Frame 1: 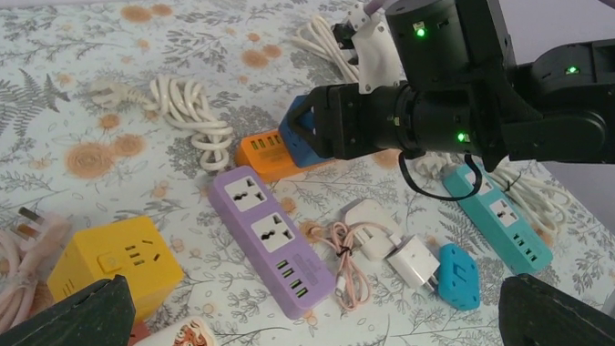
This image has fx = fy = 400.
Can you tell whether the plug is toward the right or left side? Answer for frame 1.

right

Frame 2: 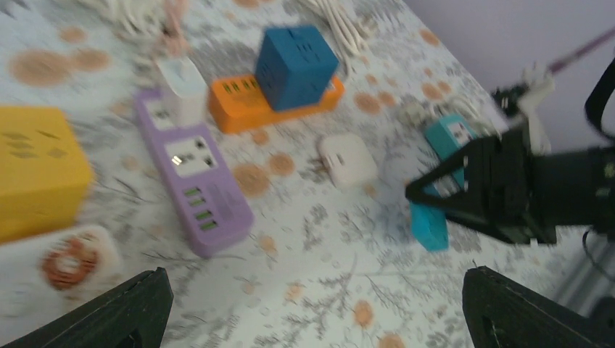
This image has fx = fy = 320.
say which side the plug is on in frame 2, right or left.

left

